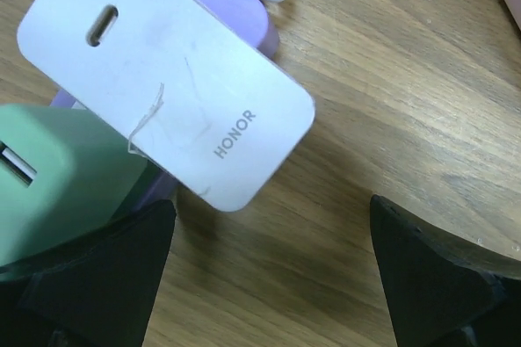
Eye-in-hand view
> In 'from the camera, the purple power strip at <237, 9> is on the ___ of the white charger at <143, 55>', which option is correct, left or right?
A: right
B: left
A
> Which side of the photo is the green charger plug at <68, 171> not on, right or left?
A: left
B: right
B
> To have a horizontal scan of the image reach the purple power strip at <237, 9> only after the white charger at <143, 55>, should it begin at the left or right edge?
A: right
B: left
B
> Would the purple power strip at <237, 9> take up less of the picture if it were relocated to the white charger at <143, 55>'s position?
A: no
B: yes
A
